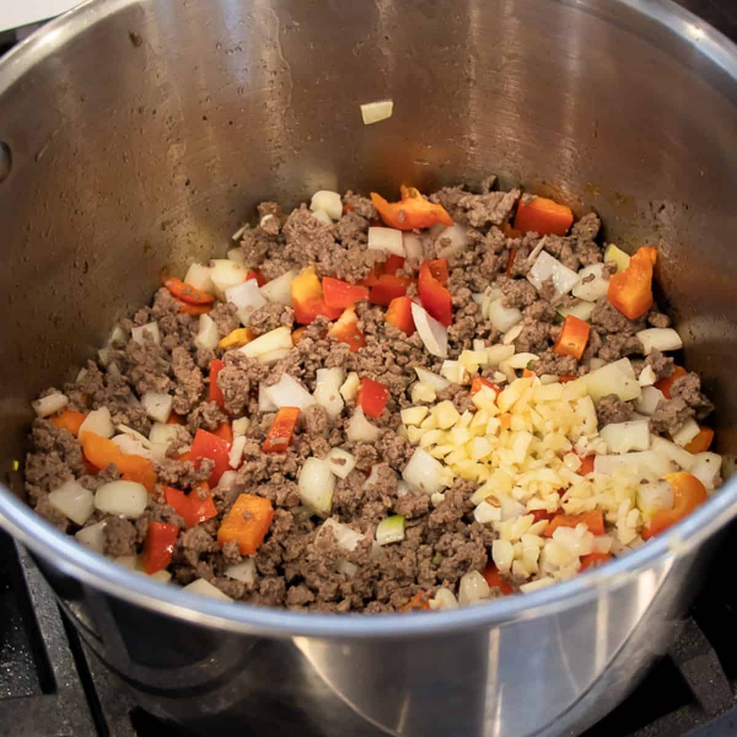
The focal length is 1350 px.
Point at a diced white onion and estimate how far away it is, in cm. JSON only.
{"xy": [316, 486], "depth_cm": 47.9}
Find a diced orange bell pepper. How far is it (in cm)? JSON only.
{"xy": [409, 212], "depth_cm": 54.9}
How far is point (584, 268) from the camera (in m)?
0.530
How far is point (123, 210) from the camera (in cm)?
52.1
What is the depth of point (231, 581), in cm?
45.8
